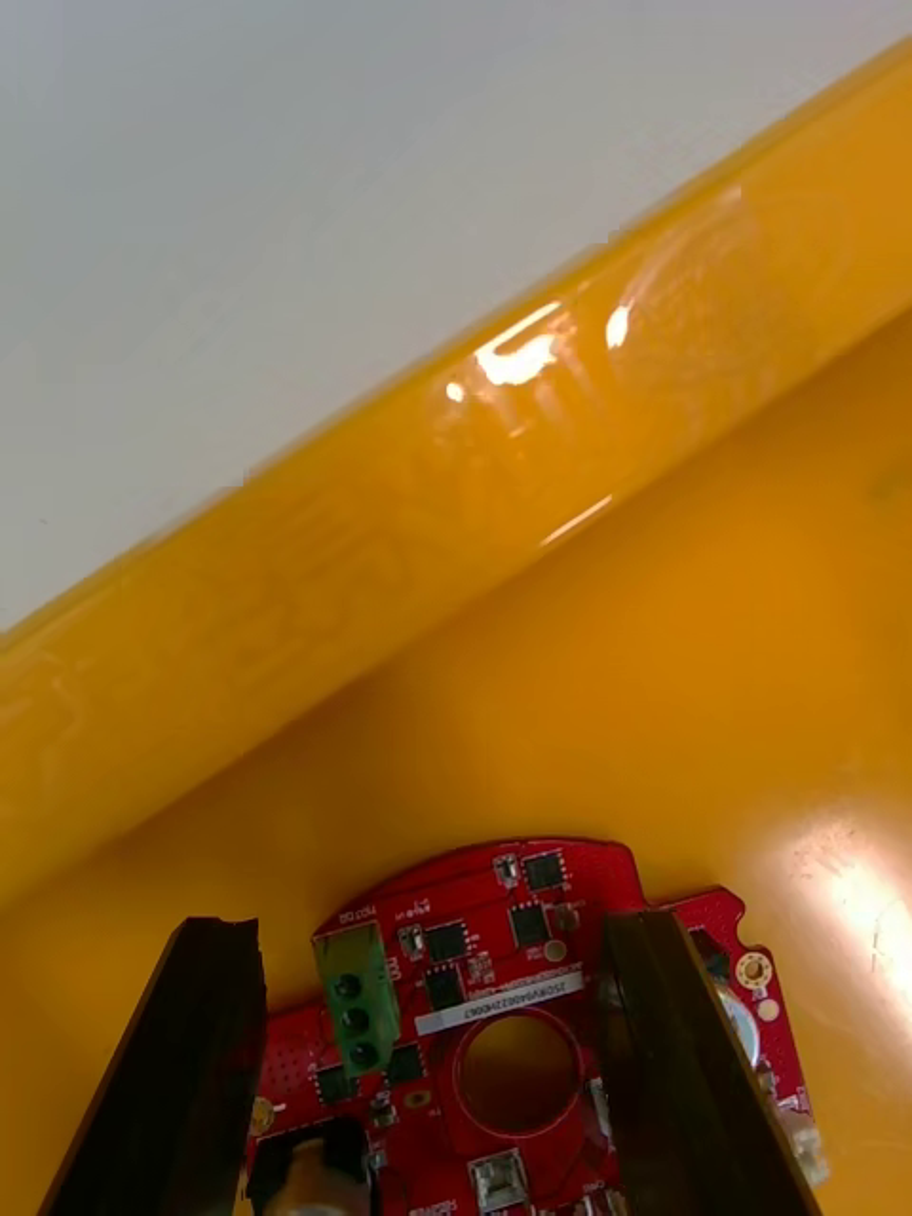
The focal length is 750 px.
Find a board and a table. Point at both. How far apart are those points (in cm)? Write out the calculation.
Board: pixel (513, 990), depth ≈ 12.0 cm
Table: pixel (285, 190), depth ≈ 11.1 cm
Difference across the image ≈ 13.0 cm
Depth difference = 12.0 − 11.1 = 0.9 cm
Total distance = √(difference across the image² + depth difference²) = √(13.0² + 0.9²) = 13.0 cm
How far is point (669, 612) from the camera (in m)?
0.12
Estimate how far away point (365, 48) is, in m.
0.11
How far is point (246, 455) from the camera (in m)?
0.11
